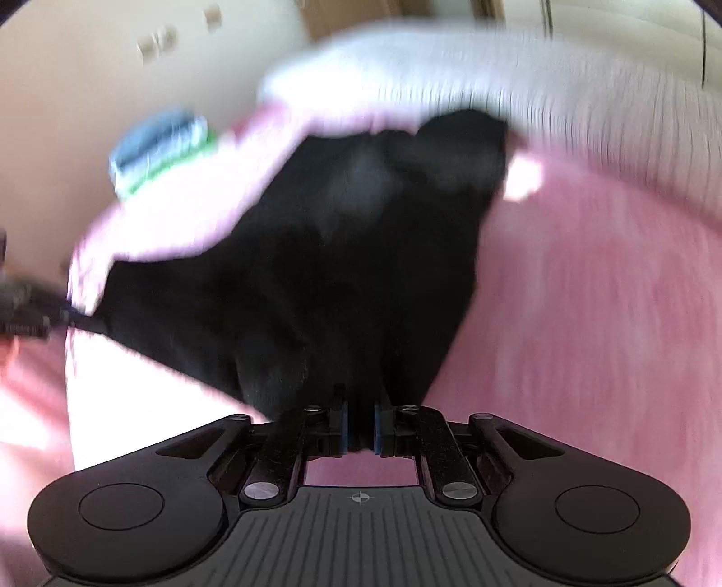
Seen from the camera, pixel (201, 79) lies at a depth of 54.7 in.
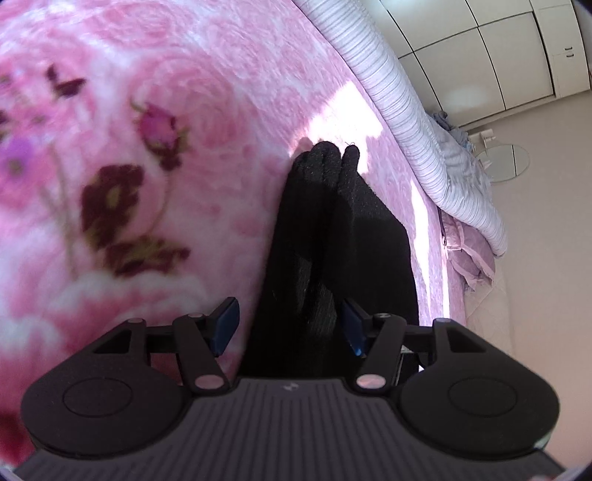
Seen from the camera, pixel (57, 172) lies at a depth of 3.5 in.
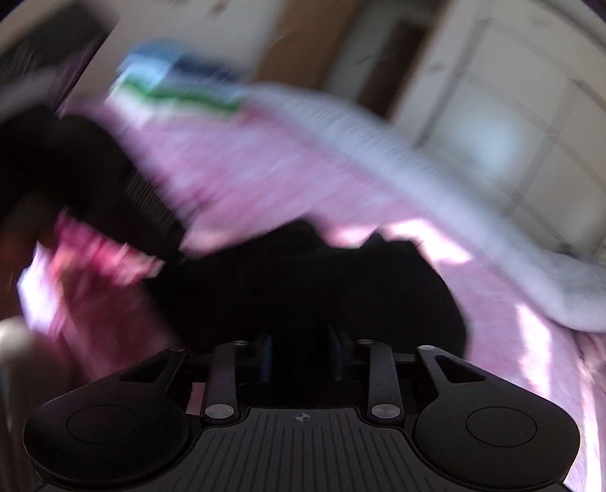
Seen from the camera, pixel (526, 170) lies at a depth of 60.0 in.
